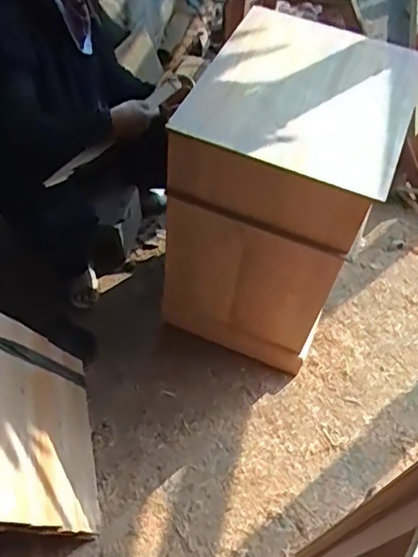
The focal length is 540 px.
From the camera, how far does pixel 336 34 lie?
123.0 cm

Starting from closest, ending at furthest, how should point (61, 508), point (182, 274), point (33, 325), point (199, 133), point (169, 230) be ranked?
1. point (199, 133)
2. point (61, 508)
3. point (169, 230)
4. point (182, 274)
5. point (33, 325)

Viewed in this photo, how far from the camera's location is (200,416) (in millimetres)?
1514

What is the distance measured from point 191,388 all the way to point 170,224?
50.4 centimetres

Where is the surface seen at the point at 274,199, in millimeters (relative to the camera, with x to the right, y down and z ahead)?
(135, -162, 1132)

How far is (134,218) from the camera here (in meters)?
1.753

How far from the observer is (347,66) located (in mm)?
1183

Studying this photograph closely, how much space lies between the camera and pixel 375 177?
973 mm

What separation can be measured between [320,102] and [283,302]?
20.19 inches

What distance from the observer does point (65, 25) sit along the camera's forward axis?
45.31 inches

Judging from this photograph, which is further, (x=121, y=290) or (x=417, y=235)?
(x=417, y=235)

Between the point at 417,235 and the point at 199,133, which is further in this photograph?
the point at 417,235

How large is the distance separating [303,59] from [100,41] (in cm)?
50.0

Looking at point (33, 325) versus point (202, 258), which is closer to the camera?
point (202, 258)

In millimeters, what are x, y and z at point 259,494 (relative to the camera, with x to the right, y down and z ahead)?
(129, 552, 1376)

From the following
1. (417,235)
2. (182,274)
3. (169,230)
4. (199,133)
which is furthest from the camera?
(417,235)

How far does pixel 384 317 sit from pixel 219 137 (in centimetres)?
94.5

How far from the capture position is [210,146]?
104.7 cm

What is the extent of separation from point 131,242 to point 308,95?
2.825 feet

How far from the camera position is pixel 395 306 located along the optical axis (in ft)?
5.696

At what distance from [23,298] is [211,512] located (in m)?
0.827

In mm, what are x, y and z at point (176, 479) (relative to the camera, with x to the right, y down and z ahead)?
(-84, 521, 1392)

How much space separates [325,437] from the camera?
1465mm
